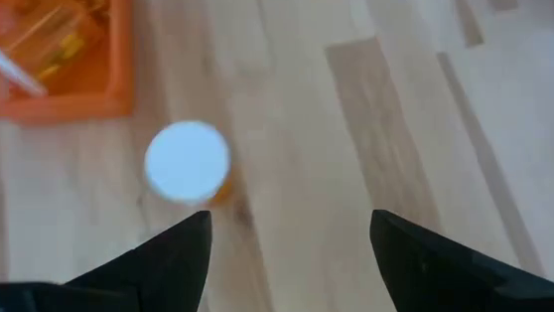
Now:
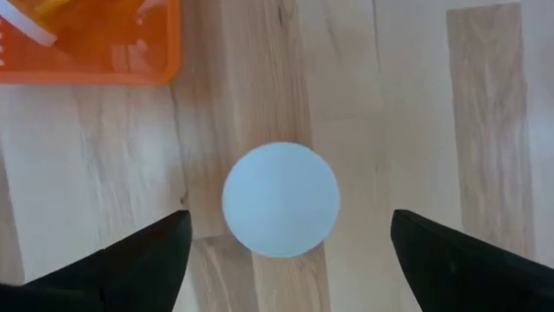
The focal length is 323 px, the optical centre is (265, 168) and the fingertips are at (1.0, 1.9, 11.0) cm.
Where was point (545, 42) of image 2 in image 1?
[402, 60]
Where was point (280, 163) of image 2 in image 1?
[187, 137]
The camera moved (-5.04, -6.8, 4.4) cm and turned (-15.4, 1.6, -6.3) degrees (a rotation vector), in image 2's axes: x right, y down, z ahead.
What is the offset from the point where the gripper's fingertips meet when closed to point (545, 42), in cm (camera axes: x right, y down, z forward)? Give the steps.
Match in image 1: (402, 60)
Lens distortion: small
Corrected for the turn = (402, 60) rotated by (15.4, -1.6, 6.3) degrees = (426, -28)
Shift in x = 426 - 545 = -119 px
Pixels from centre = 426 - 265 = 161 px
Depth = (focal length · move right - pixels from centre · move ahead) / shift = (323 · (-5.04) - 161 · 4.4) / (-119) = (-1627.92 - 708.4) / (-119) = -2336.32 / (-119) = 19.6 cm
Right of the camera ≈ 17.2 cm
Down from the camera ≈ -7.8 cm
Offset = (right, down, depth) - fingertips = (17.2, -7.8, 19.6) - (1.0, 1.9, 11.0) = (16.2, -9.7, 8.6) cm
Between the fingers? no
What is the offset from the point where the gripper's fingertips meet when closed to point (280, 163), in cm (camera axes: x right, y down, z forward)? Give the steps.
Match in image 1: (187, 137)
Lens distortion: small
Corrected for the turn = (187, 137) rotated by (15.4, -1.6, 6.3) degrees = (181, 34)
Shift in y = 34 - 163 = -129 px
Pixels from centre = 34 - 168 = -134 px
Depth = (focal length · move down - pixels from centre · move ahead) / shift = (323 · (-6.8) - (-134) · 4.4) / (-129) = (-2196.4 - (-589.6)) / (-129) = -1606.8 / (-129) = 12.5 cm
Right of the camera = (x - centre x) · depth / focal length = (280 - 265) · 12.5 / 323 = 0.6 cm
Down from the camera = (y - centre y) · depth / focal length = (163 - 168) · 12.5 / 323 = -0.2 cm
Offset = (right, down, depth) - fingertips = (0.6, -0.2, 12.5) - (1.0, 1.9, 11.0) = (-0.4, -2.1, 1.5) cm
Between the fingers? no
